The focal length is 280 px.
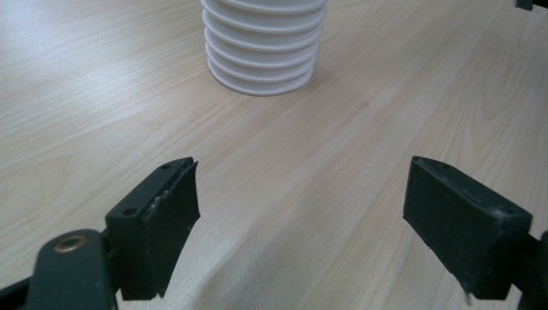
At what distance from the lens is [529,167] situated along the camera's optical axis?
19.2 centimetres

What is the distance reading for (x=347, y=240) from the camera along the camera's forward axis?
14.4 centimetres

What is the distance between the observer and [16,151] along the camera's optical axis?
15.7 cm

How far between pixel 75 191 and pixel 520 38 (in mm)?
461

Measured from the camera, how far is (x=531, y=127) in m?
0.22

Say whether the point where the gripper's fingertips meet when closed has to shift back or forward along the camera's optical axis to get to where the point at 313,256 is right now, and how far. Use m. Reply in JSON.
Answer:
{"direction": "forward", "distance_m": 0.023}

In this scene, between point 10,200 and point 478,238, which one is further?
point 10,200

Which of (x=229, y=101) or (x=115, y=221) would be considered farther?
(x=229, y=101)

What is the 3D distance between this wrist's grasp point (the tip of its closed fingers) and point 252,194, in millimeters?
49

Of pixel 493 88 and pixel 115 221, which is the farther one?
pixel 493 88

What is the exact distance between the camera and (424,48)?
0.932ft

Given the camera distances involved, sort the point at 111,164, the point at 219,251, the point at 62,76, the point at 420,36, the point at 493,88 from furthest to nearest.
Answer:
1. the point at 420,36
2. the point at 493,88
3. the point at 62,76
4. the point at 111,164
5. the point at 219,251

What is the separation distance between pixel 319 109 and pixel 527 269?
15.8 cm

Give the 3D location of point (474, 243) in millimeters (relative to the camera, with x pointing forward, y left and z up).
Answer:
(67, -48, -21)

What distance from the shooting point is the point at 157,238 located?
6.9cm

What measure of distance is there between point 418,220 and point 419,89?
18.3 centimetres

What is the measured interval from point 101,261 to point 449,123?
9.21 inches

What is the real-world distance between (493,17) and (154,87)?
16.57 inches

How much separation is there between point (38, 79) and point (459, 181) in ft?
0.84

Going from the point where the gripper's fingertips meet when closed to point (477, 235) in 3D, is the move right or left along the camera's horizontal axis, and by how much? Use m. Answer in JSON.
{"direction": "right", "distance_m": 0.039}

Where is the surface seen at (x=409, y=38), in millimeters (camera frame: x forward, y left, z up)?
(296, -143, 125)

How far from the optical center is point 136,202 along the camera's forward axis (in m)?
0.07

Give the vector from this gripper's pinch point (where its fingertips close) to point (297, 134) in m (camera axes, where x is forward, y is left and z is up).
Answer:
(0.074, -0.006, 0.021)

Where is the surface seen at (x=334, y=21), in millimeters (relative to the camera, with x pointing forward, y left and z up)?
(301, -64, 144)

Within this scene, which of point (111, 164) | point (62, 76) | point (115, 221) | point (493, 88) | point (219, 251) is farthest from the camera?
point (493, 88)

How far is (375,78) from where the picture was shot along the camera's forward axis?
240mm

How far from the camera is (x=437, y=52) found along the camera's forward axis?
11.11 inches
